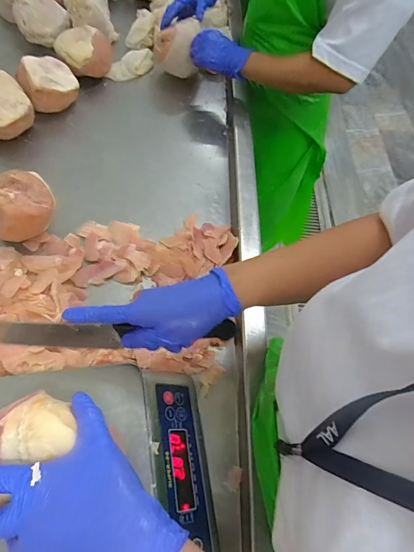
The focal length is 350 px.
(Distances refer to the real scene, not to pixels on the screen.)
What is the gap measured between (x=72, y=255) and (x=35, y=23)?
0.708 m

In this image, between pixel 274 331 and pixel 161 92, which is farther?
pixel 161 92

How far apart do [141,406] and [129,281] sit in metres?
0.238

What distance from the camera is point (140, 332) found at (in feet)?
1.198

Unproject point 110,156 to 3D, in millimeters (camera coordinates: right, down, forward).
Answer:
(-216, -260, 734)

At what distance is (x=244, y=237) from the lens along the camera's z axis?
2.056 ft

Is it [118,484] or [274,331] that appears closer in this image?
[118,484]

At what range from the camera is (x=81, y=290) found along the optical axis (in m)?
0.572

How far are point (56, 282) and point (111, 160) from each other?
31.6 centimetres

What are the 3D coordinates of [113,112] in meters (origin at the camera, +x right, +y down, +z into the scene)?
(-0.225, -0.382, 0.787)

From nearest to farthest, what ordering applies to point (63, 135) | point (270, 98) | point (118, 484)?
point (118, 484), point (63, 135), point (270, 98)

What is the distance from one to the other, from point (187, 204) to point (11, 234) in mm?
334

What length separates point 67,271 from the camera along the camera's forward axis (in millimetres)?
571

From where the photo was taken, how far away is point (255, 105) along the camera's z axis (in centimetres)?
80.9

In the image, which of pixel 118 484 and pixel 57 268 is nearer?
pixel 118 484

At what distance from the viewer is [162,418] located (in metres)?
0.441

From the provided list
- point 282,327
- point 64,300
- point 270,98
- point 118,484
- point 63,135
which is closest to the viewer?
point 118,484

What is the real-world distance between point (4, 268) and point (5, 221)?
8.3 cm

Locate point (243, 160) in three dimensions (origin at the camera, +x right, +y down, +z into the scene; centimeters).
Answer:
(6.1, -22.3, 69.3)

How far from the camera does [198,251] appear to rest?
600mm

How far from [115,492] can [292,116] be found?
85.5 centimetres

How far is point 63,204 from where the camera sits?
25.87 inches

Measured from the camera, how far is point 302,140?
94.8 centimetres
